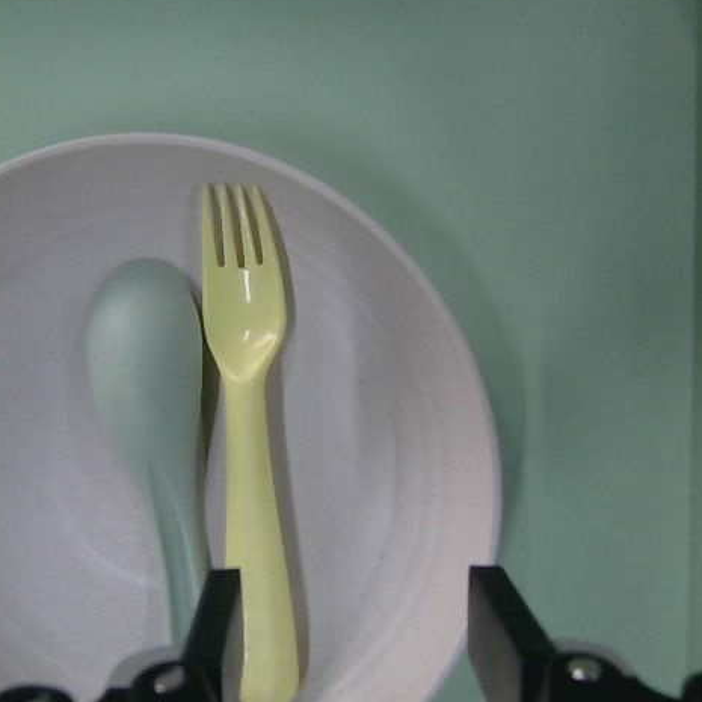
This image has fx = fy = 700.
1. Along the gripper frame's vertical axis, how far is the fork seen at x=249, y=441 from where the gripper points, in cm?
Shift 2.5 cm up.
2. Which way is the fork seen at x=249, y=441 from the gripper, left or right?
It's left for the fork seen at x=249, y=441.
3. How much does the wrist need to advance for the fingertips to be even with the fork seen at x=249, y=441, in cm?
About 5.6 cm, forward only.
